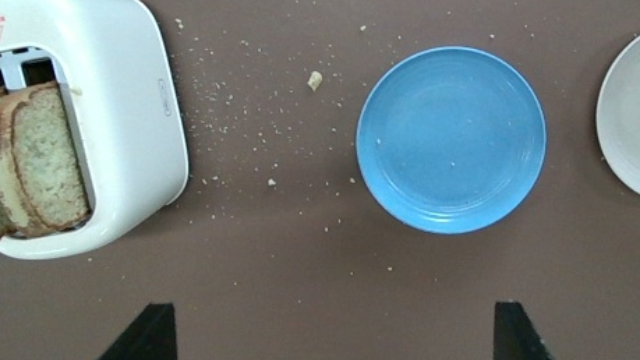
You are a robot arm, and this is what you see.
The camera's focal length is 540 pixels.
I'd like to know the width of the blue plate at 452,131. In reality, the blue plate at 452,131 is 19.6 centimetres wide.
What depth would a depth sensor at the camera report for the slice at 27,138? The slice at 27,138 is at a depth of 37.4 centimetres.
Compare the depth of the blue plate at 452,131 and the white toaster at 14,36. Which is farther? Of the blue plate at 452,131 and the white toaster at 14,36, the one with the larger depth is the blue plate.
